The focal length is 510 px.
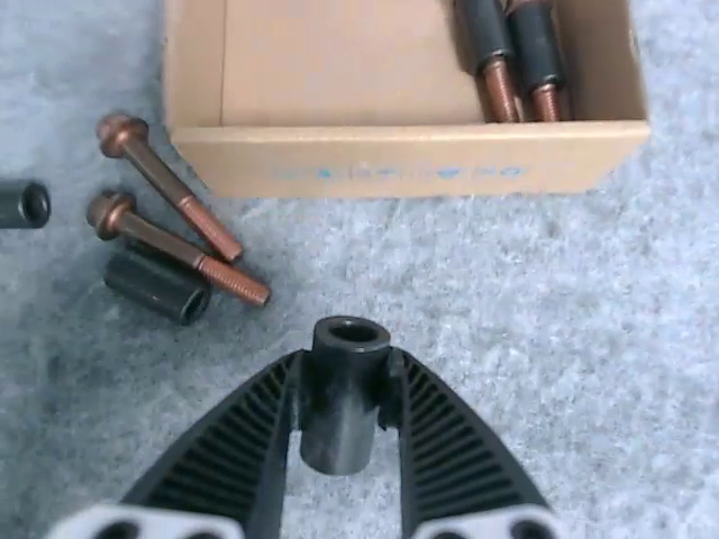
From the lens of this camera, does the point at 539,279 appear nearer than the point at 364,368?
No

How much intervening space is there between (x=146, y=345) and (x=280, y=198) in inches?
2.99

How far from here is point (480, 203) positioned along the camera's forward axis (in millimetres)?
207

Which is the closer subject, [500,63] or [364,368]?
[364,368]

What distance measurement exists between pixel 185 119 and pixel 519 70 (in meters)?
0.13

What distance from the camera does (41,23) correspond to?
22.3cm

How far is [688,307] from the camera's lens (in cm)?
19.8

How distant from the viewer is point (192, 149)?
159mm

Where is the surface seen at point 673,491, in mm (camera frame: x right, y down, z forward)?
(107, 79, 180)

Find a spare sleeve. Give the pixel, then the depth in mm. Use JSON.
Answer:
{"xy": [158, 286], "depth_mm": 184}

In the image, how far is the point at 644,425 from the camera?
18.6cm

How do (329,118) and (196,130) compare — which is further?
(329,118)

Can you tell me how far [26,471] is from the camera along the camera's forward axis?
18.1cm

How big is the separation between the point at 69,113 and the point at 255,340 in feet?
0.41

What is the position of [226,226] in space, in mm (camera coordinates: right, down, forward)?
(-59, -18, 203)

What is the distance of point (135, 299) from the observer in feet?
0.61

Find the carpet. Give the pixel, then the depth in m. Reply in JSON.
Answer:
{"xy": [539, 293], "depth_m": 0.198}

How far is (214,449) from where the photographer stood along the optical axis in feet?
0.29

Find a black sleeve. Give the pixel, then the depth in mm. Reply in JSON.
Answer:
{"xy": [343, 399], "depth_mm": 118}

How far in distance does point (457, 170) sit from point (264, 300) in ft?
0.28
